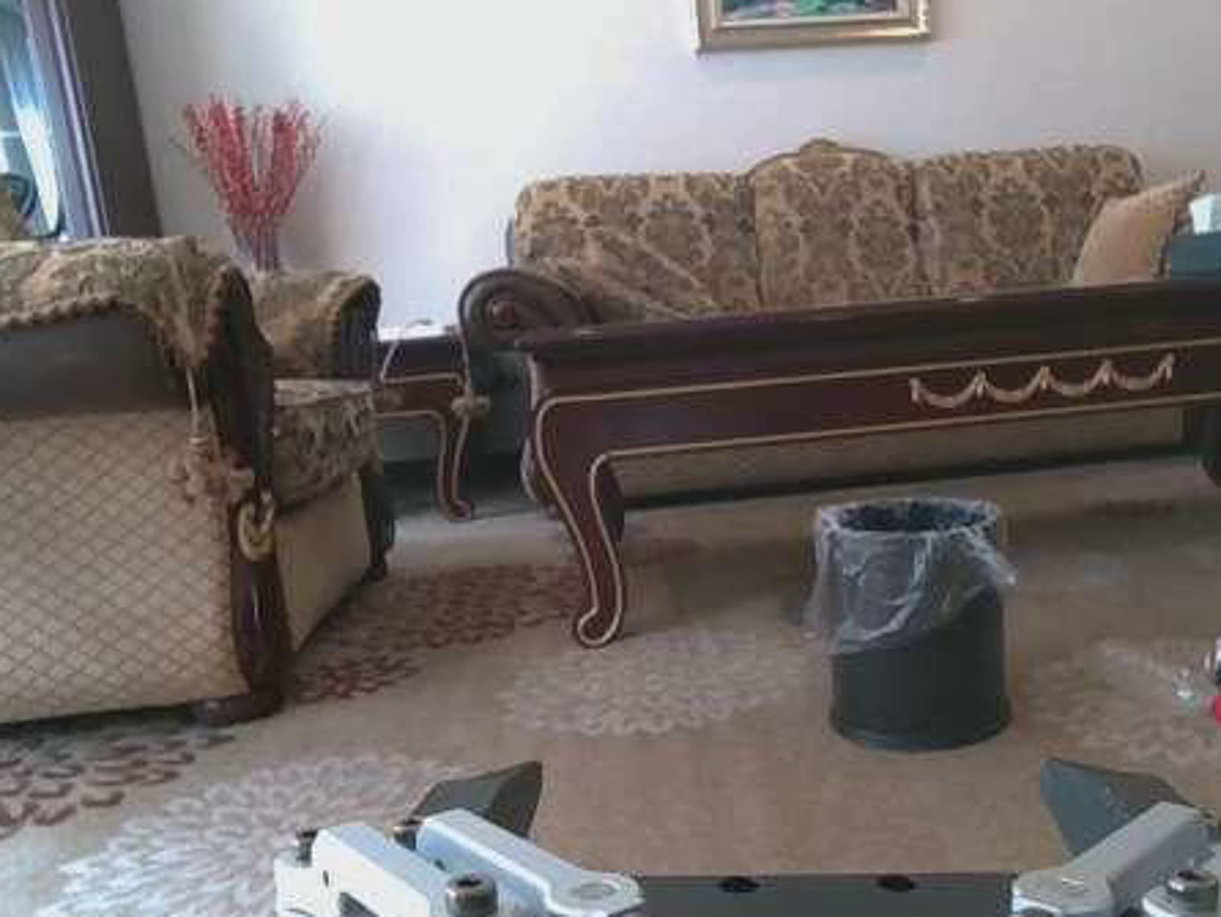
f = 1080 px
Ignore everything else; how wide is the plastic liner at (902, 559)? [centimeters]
21.4 cm

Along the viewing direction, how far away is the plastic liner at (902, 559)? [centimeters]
120.8 cm

